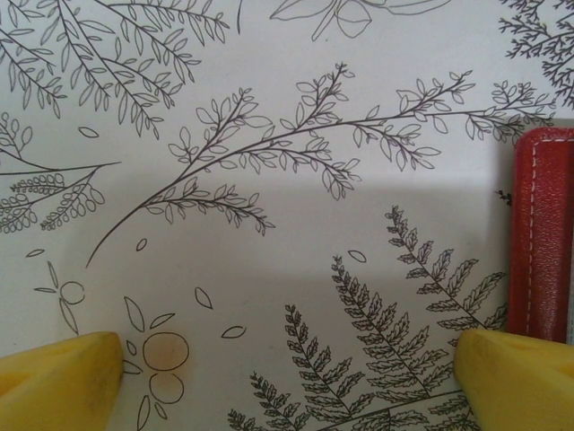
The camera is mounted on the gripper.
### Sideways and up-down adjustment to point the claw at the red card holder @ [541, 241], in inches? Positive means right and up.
[2.4, 1.1]

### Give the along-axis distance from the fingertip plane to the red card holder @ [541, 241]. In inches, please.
0.2

